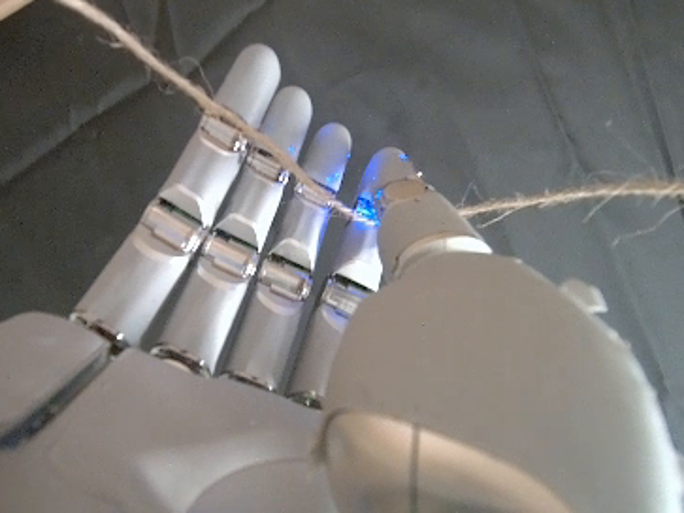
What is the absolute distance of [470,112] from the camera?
45.0 centimetres

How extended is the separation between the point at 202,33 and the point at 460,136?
26.7cm

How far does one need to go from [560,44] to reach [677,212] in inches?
8.37

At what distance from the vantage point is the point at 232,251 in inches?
4.29

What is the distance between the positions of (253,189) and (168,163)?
32.3cm

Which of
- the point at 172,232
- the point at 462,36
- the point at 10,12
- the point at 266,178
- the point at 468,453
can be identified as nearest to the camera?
the point at 468,453

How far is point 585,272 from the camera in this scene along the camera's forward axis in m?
0.508

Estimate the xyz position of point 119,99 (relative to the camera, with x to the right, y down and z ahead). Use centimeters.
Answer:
(-21.4, -13.9, 37.8)

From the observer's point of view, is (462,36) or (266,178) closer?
(266,178)

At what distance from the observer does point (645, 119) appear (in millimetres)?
489

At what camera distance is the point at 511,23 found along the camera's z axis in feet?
1.453

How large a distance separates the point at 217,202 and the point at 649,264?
54.6 centimetres

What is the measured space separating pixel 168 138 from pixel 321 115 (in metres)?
0.151

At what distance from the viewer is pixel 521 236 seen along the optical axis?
48.6 centimetres

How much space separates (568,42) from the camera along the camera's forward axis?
0.458m

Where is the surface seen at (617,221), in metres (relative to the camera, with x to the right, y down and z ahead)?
(0.282, -0.032, 0.504)

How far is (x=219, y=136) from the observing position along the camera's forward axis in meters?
0.115

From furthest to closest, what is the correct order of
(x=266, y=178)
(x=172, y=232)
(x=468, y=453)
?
1. (x=266, y=178)
2. (x=172, y=232)
3. (x=468, y=453)

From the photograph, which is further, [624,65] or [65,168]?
[624,65]

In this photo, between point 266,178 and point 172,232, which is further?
point 266,178

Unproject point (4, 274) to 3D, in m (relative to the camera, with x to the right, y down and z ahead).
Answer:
(-0.347, 0.016, 0.377)

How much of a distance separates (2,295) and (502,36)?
1.809 feet

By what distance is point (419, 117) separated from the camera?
0.441 m
